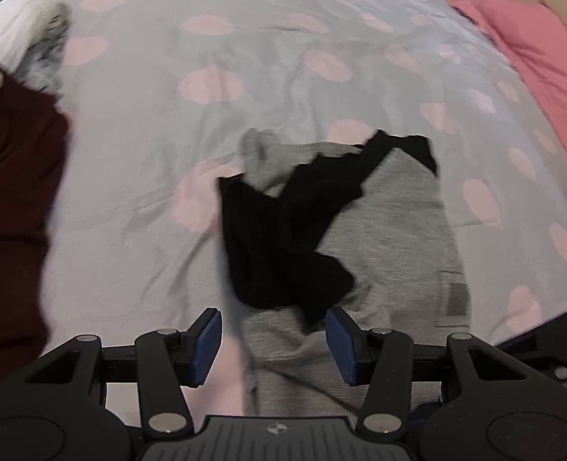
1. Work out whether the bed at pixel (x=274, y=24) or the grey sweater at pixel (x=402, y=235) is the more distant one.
The bed
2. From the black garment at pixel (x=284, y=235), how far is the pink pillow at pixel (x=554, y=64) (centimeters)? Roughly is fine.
99 centimeters
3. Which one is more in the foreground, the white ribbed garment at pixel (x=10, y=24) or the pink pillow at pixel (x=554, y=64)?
The white ribbed garment
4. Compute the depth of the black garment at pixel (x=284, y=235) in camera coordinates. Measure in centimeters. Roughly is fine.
23 centimeters
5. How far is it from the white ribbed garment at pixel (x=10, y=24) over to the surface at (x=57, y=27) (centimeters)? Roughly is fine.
11 centimeters
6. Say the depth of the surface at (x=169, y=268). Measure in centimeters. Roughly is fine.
25 centimeters
